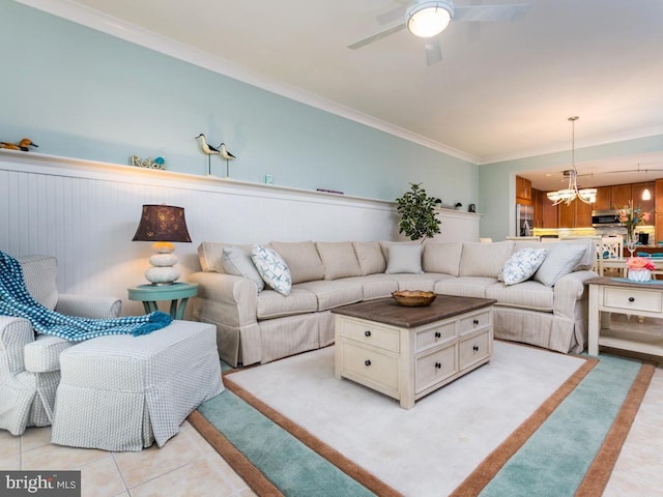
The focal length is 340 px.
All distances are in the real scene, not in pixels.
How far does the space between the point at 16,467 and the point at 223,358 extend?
4.30 ft

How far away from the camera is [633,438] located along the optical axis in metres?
1.51

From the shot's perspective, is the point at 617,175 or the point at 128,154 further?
the point at 617,175

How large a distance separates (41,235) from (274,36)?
238 cm

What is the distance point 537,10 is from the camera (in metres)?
2.58

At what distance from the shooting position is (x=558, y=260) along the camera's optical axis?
9.77ft

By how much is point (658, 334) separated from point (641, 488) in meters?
2.44

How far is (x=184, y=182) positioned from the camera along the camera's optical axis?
3117 mm

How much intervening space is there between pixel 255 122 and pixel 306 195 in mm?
968

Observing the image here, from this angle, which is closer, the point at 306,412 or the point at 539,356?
the point at 306,412

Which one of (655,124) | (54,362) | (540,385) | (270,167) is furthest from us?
(655,124)

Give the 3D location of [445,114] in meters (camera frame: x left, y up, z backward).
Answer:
(-1.56, 1.83, -4.66)

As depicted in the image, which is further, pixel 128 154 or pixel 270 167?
pixel 270 167

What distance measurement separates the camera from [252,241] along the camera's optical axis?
11.8ft

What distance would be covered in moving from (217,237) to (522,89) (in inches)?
148

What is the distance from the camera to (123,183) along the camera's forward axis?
2789mm

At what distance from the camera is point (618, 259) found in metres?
4.20

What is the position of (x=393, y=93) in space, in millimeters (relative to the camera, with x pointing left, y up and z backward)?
(-726, 1823, -4023)

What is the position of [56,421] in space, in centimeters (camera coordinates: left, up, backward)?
(121, -76, -150)

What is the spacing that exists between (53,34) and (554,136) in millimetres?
6381

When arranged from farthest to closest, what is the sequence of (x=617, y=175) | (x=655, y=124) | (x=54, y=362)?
(x=617, y=175) > (x=655, y=124) > (x=54, y=362)

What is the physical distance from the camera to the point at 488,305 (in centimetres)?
236

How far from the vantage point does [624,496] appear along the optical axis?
1167 mm
